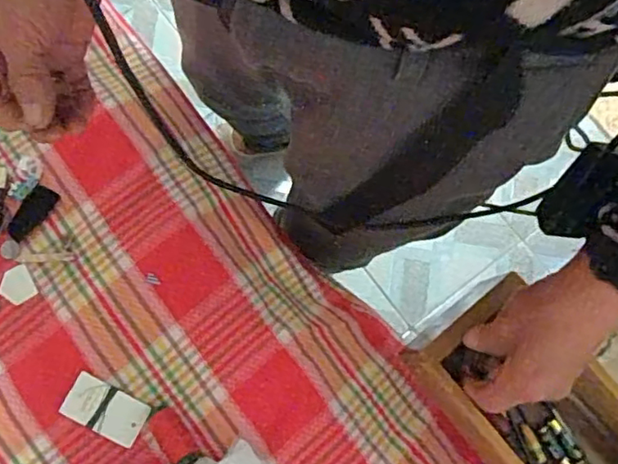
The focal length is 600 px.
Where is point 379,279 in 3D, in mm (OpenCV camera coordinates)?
(140, 97, 1227)

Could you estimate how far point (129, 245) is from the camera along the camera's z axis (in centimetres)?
55.1

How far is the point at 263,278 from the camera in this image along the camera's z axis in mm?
582

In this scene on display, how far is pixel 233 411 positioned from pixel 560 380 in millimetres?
267

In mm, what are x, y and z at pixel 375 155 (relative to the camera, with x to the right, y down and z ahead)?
(45, -53, 416)

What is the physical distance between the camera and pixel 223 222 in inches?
23.14

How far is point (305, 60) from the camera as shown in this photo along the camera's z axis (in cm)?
34.8

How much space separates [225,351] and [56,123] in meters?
0.261

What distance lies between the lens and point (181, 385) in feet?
1.755

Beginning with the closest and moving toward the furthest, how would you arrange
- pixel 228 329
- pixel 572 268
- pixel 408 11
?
pixel 408 11 → pixel 572 268 → pixel 228 329

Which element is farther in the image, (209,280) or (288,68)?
(209,280)

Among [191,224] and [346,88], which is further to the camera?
[191,224]

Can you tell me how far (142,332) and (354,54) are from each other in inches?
13.00

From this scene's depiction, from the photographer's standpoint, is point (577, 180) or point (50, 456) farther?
point (50, 456)

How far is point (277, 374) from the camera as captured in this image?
0.544m

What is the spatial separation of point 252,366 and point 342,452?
0.109 m

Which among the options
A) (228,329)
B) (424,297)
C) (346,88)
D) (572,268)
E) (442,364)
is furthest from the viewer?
(424,297)

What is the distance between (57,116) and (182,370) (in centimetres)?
26.3

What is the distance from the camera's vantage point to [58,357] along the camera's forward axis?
1.732 ft

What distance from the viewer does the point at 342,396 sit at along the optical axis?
559 mm

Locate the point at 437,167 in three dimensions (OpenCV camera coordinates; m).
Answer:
(0.086, -0.044, 0.414)

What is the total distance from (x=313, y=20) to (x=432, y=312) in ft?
3.328

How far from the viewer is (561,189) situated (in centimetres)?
43.1
